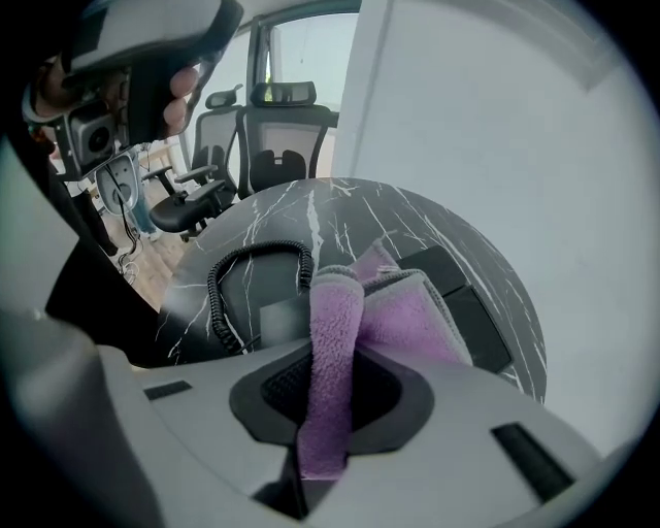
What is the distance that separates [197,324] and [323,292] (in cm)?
17.0

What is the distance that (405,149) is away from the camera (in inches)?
22.38

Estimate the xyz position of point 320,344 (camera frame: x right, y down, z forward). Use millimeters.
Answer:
(-9, 50, 87)

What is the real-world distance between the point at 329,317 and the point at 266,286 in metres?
0.131

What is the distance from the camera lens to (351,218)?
325 millimetres

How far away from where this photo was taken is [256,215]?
29.2 centimetres

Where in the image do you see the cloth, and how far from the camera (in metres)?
(335, 331), 0.089 metres

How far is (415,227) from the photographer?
13.48 inches

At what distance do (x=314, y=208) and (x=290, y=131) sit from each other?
704mm

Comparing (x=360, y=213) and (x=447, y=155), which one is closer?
(x=360, y=213)

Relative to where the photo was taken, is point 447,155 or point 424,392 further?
point 447,155

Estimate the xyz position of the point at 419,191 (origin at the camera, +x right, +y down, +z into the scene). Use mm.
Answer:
(405, -340, 654)

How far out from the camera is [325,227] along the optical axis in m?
0.291

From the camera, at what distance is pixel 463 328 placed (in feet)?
0.295

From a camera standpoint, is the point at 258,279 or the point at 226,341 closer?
the point at 226,341

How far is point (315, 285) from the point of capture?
0.333ft

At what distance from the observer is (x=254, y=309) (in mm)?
169

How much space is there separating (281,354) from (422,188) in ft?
2.698
